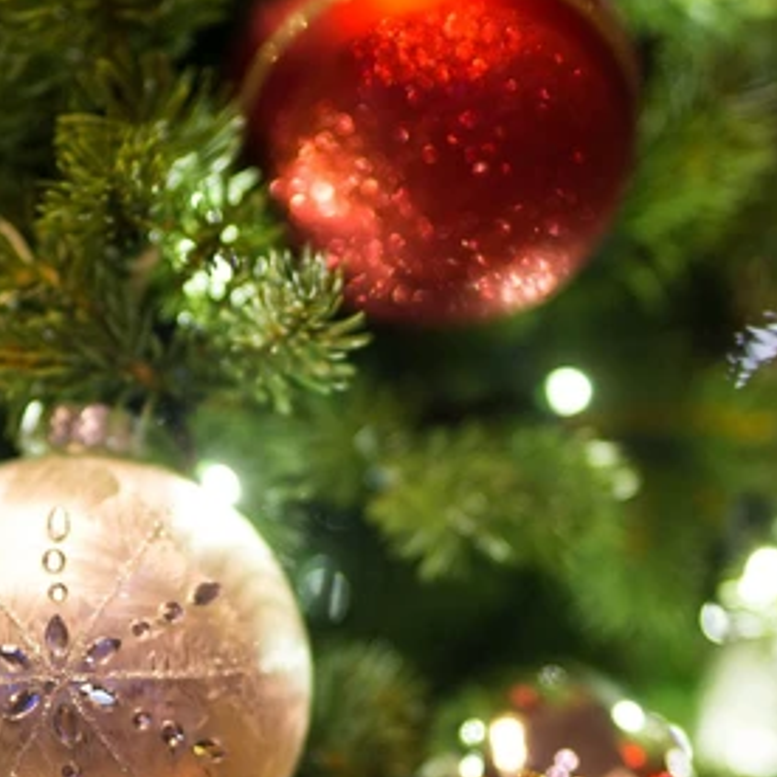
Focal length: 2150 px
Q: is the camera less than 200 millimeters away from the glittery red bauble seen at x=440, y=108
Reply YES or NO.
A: NO
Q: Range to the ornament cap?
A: 400 millimeters
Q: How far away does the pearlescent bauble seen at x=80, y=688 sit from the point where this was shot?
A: 357 millimeters
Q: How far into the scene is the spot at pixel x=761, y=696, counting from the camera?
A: 527 millimeters
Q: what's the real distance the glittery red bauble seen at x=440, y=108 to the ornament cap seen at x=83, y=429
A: 88 millimeters
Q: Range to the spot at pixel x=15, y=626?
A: 358 millimeters
